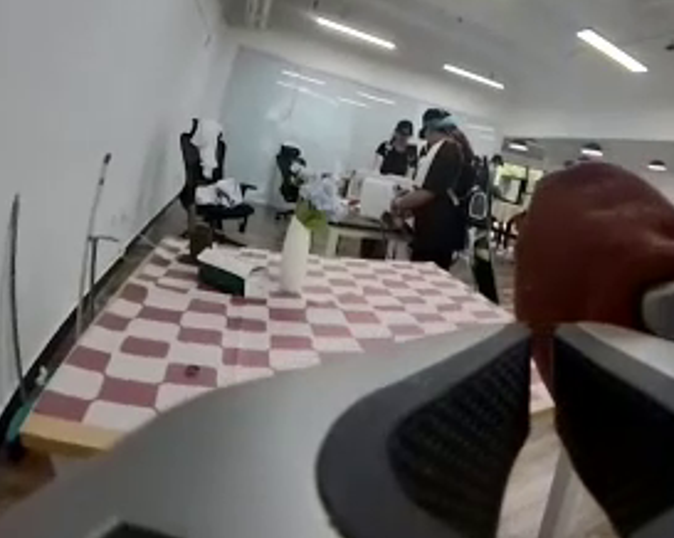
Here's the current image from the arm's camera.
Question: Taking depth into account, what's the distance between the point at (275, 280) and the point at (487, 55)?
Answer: 5.07 m.

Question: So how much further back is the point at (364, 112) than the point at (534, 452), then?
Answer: 3.44 m.

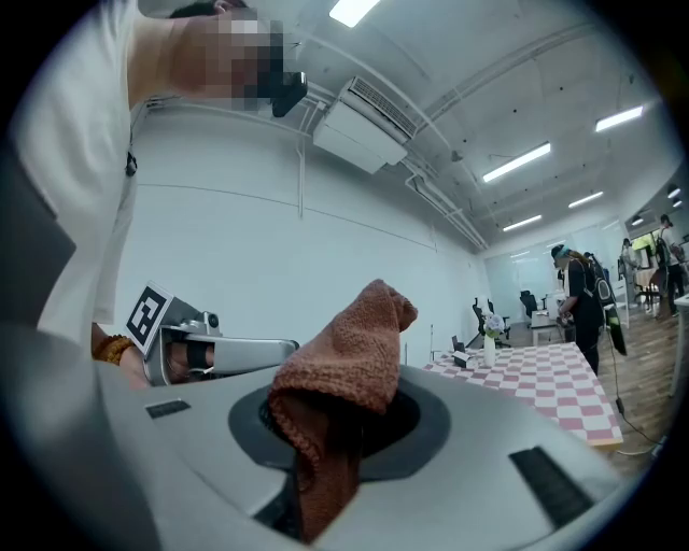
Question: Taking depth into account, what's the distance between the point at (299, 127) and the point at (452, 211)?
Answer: 2.69 m.

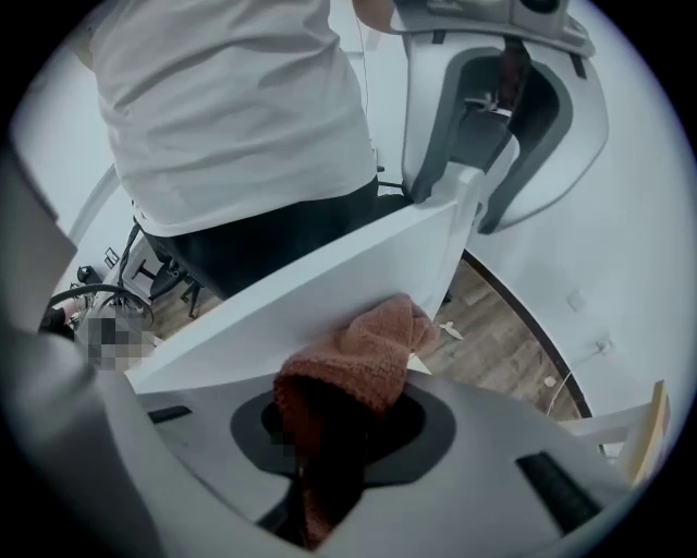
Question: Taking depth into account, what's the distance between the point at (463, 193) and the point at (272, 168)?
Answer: 0.15 m.

